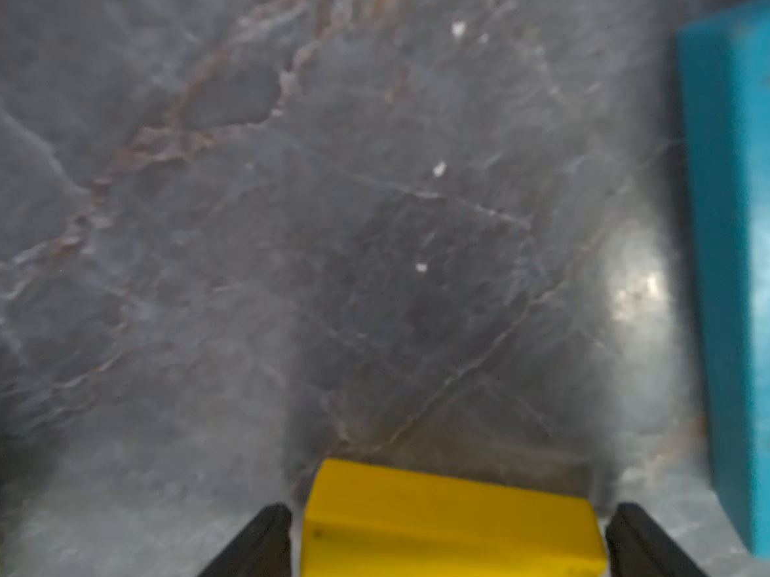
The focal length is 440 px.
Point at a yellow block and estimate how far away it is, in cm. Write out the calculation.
Pixel: (430, 551)
Edges: (302, 532), (598, 576)
Size in the image = sqrt((598 - 302)**2 + (576 - 532)**2) = 299 px
True size ~ 5.8 cm
Depth = focal length * true size / size in the image = 440 * 5.8 / 299 = 8.5 cm
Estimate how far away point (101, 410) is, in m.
0.090
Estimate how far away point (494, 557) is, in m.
0.085
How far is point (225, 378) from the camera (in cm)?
8.6
